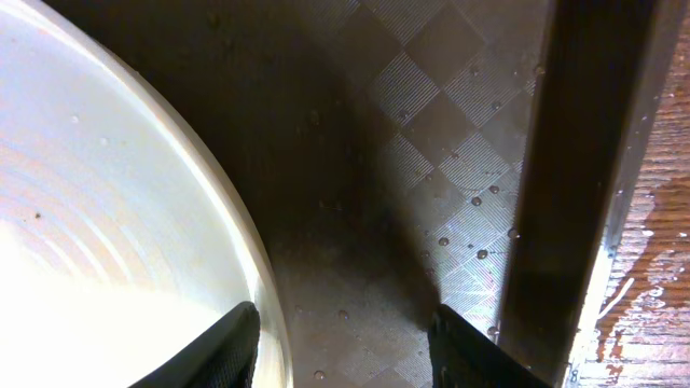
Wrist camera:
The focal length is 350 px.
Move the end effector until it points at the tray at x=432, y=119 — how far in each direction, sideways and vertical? Right: 0.9 in, up: 2.1 in
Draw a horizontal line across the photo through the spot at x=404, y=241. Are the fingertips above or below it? Below
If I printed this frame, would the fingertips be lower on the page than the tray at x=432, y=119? Yes
